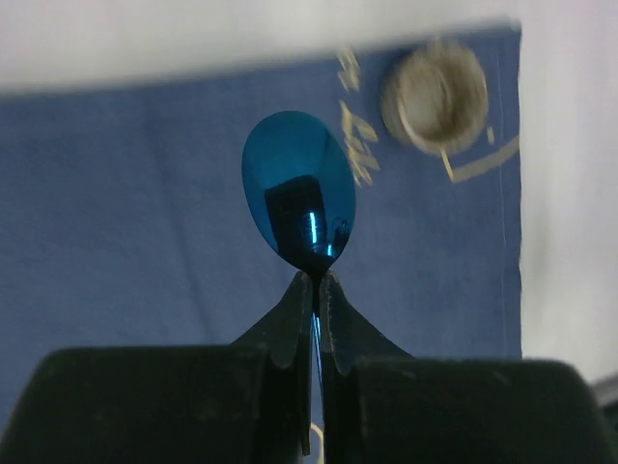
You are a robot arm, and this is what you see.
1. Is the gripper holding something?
Yes, it is holding a shiny blue spoon.
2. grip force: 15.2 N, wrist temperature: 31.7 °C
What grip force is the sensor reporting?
15.2 N
3. I'm trying to figure out if the point at column 196, row 146 or the blue spoon near column 297, row 198 is closer to the camera. Which?
the blue spoon near column 297, row 198
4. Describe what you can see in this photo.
A dark gripper holds a shiny blue spoon over a flat blue surface with a pale area around it. Near the top right there is a blurry, round, beige object that looks hollow, with several small pale yellowish pieces scattered near it.
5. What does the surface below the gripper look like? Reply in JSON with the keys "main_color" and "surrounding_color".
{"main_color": "blue", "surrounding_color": "white"}
6. Tell me: the point at column 538, row 62 or the point at column 45, row 61, which is nearer the camera?
the point at column 45, row 61
